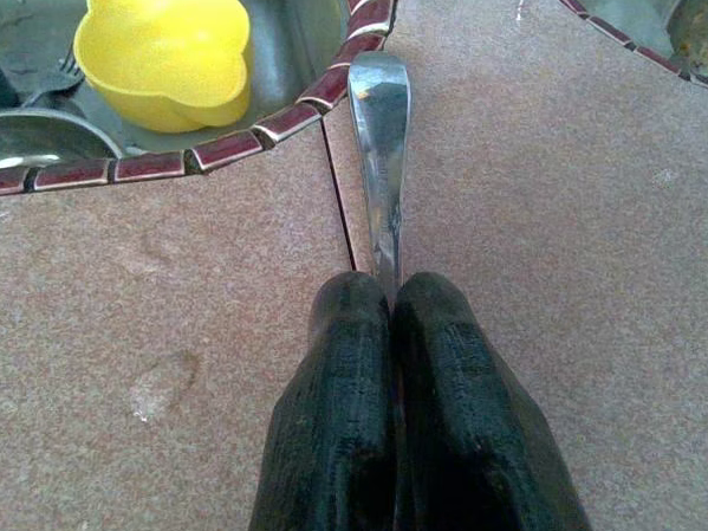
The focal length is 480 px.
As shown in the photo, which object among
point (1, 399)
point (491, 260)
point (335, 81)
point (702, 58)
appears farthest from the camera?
point (702, 58)

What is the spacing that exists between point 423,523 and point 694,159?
5.64 inches

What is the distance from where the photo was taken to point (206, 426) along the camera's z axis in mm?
99

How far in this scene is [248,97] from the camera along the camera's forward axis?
0.949 feet

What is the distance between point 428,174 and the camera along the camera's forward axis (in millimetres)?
134

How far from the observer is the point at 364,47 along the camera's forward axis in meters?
0.160

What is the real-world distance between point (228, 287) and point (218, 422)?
0.031m

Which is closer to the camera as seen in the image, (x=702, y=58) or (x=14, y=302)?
(x=14, y=302)

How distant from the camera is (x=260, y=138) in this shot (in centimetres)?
13.5

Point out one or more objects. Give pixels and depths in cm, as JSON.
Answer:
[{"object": "spoon", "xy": [380, 134], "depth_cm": 13.7}]

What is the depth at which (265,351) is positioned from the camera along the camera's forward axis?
0.107 meters

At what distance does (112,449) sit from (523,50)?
0.168m

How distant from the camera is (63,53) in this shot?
34.7 cm

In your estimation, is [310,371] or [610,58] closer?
[310,371]

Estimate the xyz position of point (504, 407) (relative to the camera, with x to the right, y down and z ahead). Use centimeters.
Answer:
(1.9, 1.8, 6.1)

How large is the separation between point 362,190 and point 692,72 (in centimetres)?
13.0

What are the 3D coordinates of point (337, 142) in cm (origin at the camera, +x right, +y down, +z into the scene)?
(-0.5, -3.5, 13.7)

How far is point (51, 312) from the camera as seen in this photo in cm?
10.7
